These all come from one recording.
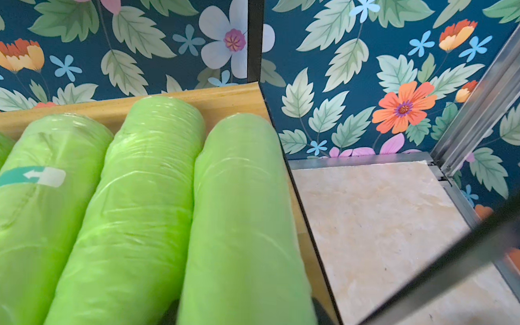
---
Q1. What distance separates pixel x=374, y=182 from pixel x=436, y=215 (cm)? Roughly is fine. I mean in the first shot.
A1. Roughly 8 cm.

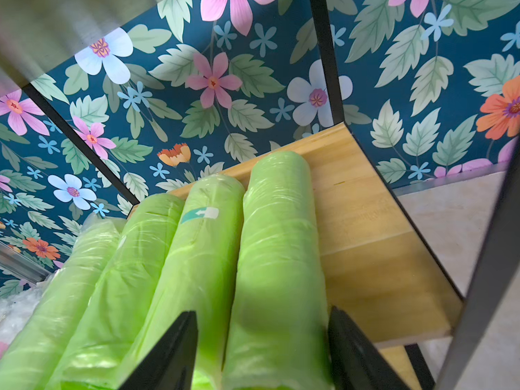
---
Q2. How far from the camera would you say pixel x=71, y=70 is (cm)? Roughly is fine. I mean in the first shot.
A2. It's 30 cm away.

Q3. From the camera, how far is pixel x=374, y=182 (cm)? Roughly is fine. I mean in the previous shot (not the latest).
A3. It's roughly 41 cm from the lens.

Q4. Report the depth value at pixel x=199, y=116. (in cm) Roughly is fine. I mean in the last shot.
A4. The camera is 36 cm from pixel x=199, y=116.

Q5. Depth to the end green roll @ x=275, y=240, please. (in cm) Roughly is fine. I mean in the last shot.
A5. Approximately 13 cm.

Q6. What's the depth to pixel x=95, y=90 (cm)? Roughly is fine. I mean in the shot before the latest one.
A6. 32 cm, roughly.

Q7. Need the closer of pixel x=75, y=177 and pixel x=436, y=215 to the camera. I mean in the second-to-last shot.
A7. Should be pixel x=75, y=177.

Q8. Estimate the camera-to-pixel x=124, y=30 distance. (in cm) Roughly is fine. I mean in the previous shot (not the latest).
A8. Depth: 28 cm.

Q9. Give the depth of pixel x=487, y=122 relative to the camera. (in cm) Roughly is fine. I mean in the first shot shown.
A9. It's 41 cm away.

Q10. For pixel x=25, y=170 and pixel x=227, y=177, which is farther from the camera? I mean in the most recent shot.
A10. Pixel x=25, y=170 is the more distant one.

